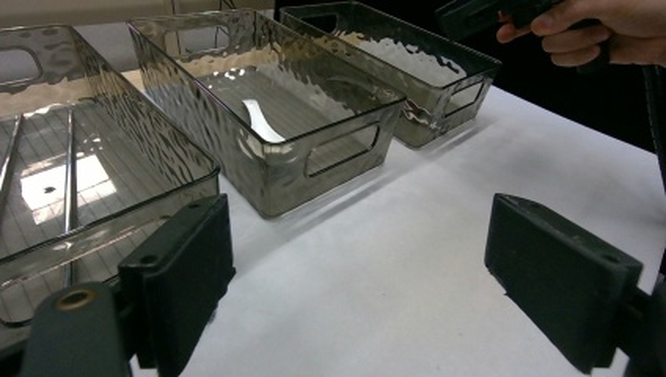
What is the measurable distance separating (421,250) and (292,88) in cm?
26.5

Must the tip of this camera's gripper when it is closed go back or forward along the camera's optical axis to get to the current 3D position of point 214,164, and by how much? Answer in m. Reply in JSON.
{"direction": "forward", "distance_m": 0.090}

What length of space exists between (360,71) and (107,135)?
25.0 cm

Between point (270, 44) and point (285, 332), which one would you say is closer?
point (285, 332)

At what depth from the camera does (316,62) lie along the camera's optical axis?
38.0cm

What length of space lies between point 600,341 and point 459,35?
10.86 inches

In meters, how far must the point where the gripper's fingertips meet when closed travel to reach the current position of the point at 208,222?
0.052

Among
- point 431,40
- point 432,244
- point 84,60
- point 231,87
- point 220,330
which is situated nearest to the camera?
point 220,330

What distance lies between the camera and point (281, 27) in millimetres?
402

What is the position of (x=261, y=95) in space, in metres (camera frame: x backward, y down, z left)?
(-0.423, -0.116, 0.089)

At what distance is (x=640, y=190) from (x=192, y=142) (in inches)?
19.05

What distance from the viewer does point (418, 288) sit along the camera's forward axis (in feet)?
0.820

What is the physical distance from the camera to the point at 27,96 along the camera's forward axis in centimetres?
32.4

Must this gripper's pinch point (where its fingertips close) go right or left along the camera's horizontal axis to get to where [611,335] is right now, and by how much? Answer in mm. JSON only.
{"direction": "right", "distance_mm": 44}

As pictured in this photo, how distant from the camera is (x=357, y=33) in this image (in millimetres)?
559

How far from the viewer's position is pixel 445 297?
24.7 centimetres

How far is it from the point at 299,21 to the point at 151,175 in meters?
0.272

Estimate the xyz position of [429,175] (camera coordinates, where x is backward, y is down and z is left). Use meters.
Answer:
(-0.355, -0.014, -0.101)

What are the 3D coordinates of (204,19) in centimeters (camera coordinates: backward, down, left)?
(-39.8, -19.9, 15.0)

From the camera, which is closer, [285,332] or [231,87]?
[285,332]

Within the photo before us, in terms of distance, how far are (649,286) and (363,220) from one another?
0.245 meters

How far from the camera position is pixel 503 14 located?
0.285m

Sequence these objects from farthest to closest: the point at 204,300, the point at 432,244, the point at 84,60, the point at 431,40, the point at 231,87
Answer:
the point at 431,40
the point at 231,87
the point at 84,60
the point at 432,244
the point at 204,300

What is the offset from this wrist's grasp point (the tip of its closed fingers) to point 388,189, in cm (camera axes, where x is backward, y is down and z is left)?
(-21.5, -0.7, -4.4)

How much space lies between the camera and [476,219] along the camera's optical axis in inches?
12.40

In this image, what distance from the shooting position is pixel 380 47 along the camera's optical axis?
0.537 metres

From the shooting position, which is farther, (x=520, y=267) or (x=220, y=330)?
(x=220, y=330)
